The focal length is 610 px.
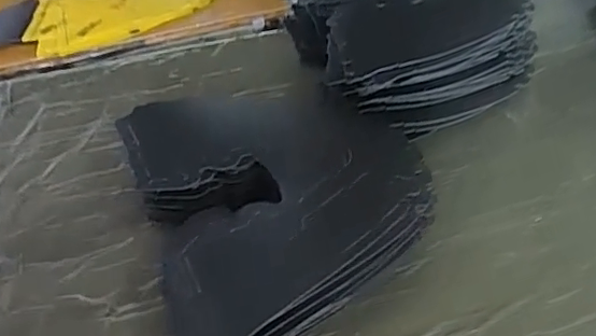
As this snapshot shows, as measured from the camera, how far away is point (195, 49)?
73.1 cm

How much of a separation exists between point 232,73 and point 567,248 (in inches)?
15.49

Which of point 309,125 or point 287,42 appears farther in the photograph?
point 287,42

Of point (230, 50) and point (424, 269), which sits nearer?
point (424, 269)

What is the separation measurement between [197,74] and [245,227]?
0.971 feet

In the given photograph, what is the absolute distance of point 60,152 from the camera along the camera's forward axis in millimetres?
596

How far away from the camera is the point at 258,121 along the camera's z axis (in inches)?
20.95

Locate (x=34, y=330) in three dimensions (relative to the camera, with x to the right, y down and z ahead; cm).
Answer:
(-19.1, 11.8, 45.0)

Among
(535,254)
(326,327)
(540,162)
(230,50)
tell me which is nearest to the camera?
(326,327)

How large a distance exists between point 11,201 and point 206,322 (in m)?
0.231

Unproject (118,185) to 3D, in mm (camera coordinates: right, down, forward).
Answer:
(-163, 16, 565)

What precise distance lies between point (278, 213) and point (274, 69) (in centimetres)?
29.8

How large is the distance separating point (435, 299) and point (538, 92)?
0.324 metres

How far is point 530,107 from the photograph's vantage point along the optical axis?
654mm

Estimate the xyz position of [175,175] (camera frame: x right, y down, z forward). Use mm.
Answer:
(-95, 6, 479)

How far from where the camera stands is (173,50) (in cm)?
73.9

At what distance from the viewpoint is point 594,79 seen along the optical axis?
69.6cm

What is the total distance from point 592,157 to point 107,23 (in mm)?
582

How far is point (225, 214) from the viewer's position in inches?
17.63

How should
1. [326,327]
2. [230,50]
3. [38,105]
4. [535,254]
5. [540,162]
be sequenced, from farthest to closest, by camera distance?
[230,50] > [38,105] > [540,162] > [535,254] > [326,327]

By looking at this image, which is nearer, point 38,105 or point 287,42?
point 38,105

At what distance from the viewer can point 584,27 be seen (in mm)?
778

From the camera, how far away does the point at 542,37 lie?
74.3 cm
